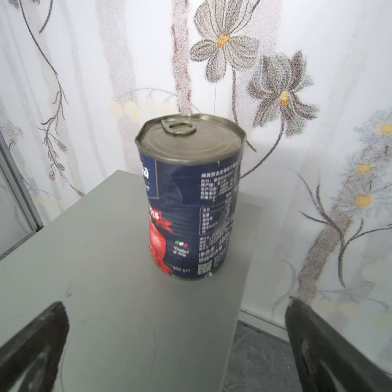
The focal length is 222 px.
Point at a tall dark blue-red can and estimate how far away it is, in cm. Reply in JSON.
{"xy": [190, 197], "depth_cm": 13.8}
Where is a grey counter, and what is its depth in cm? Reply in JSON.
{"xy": [57, 288], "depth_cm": 18.1}
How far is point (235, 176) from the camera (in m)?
0.148
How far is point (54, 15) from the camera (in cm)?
37.9
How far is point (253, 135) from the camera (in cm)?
34.3
